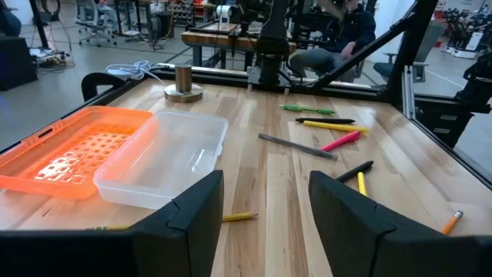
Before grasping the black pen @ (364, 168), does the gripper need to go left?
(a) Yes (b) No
b
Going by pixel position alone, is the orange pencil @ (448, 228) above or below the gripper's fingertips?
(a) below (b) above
a
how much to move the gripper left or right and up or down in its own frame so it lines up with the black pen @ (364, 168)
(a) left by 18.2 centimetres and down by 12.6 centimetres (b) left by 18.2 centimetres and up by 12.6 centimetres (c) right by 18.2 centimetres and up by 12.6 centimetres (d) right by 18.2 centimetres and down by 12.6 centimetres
d
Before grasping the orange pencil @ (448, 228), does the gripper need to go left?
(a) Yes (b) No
b
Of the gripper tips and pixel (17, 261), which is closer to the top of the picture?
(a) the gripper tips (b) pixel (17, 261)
a
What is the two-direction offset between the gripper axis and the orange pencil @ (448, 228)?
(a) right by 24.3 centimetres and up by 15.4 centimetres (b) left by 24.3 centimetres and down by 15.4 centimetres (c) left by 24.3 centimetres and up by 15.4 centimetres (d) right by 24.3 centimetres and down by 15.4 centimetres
d
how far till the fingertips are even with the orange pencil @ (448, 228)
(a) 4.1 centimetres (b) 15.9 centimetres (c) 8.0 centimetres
b
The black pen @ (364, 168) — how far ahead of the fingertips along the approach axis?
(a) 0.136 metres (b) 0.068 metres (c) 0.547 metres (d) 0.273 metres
d
